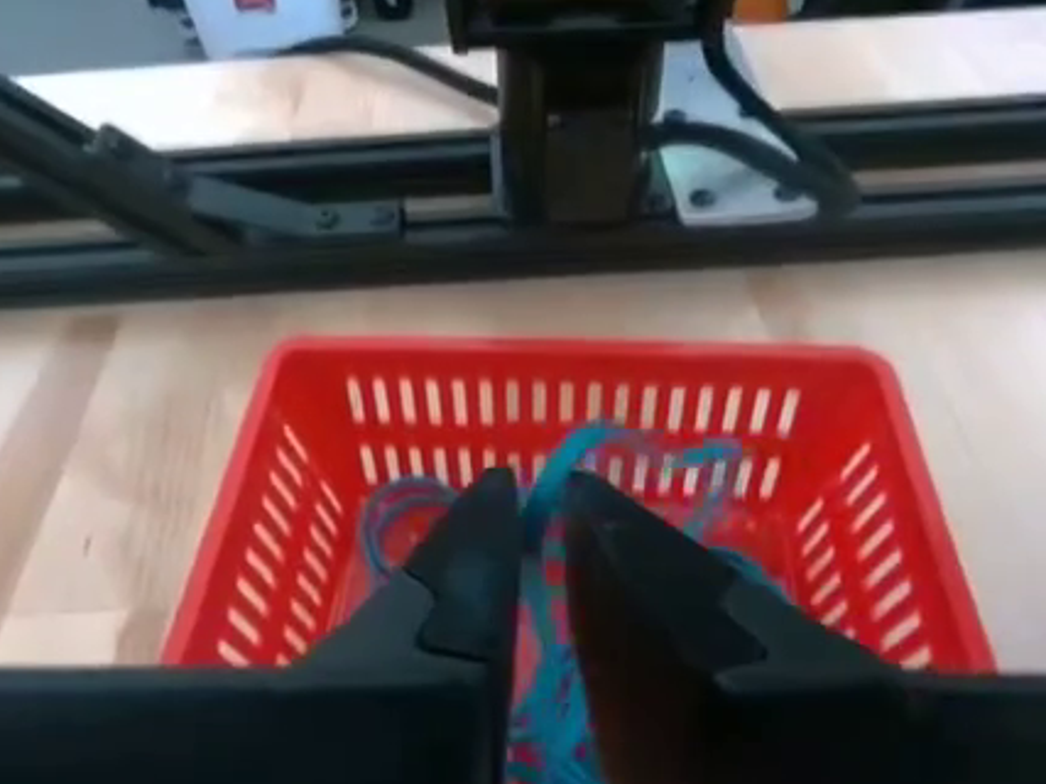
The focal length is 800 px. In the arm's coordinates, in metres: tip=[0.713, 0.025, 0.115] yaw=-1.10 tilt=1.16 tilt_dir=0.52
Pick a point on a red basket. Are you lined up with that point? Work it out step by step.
Red basket: pixel (378, 410)
Where the gripper would land, going straight down: (565, 746)
Error right in the picture ≈ -0.045 m
Error up in the picture ≈ 0.085 m
Picture right, in the arm's axes = (cos(yaw), sin(yaw)) = (cos(-1.10), sin(-1.10)) = (0.454, -0.891)
Picture up, in the arm's axes = (-sin(yaw), cos(yaw)) = (0.891, 0.454)
Move = error right × picture right + error up × picture up = -0.045 × (0.454, -0.891) + 0.085 × (0.891, 0.454) = (0.055, 0.079) m
New position = tip + move = (0.713, 0.025) + (0.055, 0.079) = (0.768, 0.104) m
Length of the move = √(0.055² + 0.079²) = 0.096 m
Lined up (within 0.02 m)? 0.096 ≥ 0.02, so no
